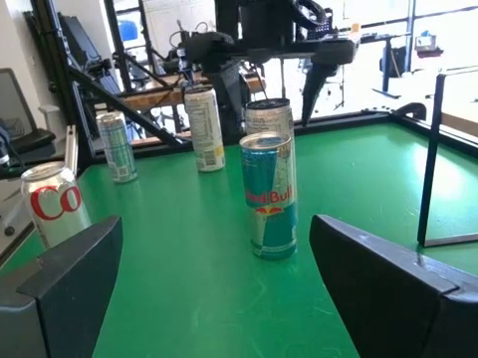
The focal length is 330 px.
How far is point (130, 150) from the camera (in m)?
0.667
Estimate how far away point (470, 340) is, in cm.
5.3
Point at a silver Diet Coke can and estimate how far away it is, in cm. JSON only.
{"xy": [50, 189], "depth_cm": 37.5}
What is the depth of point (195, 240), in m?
0.436
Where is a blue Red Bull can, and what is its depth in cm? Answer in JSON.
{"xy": [267, 145], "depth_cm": 32.0}
